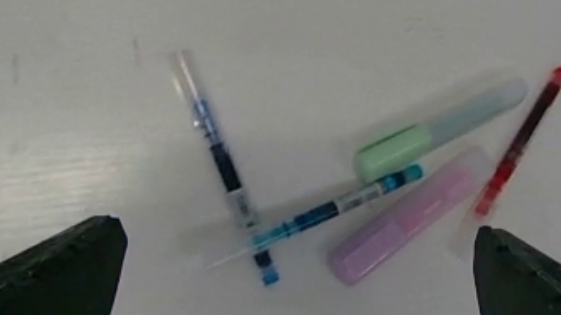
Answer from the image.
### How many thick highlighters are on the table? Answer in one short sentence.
There are two thick highlighters.

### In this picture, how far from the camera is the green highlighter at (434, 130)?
40cm

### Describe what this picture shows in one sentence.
Several pens and highlighters lie scattered on a pale, shiny surface, with dark gripper fingers showing at the bottom corners.

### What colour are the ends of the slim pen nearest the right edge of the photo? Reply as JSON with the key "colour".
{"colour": "red"}

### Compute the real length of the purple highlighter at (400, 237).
12cm

